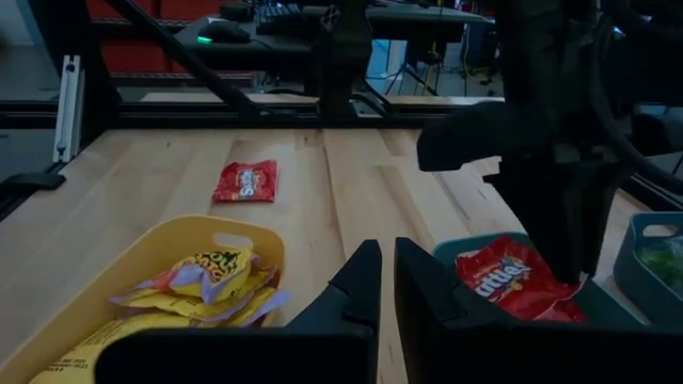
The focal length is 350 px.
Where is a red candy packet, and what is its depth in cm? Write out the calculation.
Position in the image: (248, 181)
Edges: (219, 181), (276, 181)
Span in pixels = 276 − 219 = 57 px
Actual span ≈ 7.0 cm
Distance from the camera = focal length × actual span ÷ span in pixels = 350 × 7.0 ÷ 57 = 43.0 cm
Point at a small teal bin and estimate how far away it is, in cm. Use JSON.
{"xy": [601, 307], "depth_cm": 22.6}
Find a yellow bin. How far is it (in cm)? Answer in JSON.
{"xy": [181, 238], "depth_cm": 26.4}
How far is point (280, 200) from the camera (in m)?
0.40
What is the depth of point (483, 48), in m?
3.65
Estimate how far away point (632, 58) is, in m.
0.17
